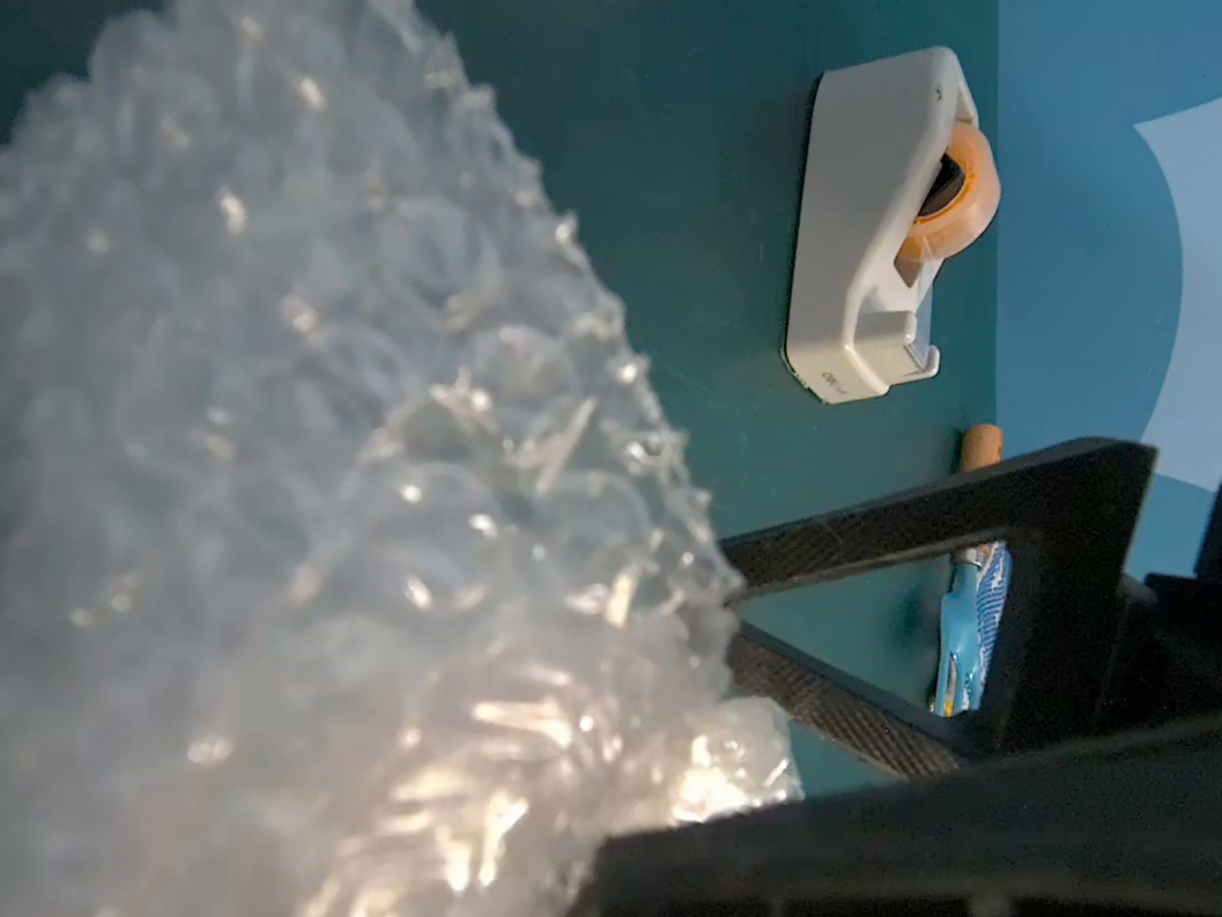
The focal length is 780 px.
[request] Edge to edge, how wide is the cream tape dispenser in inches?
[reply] about 2.6in
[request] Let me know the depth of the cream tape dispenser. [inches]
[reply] about 10.6in
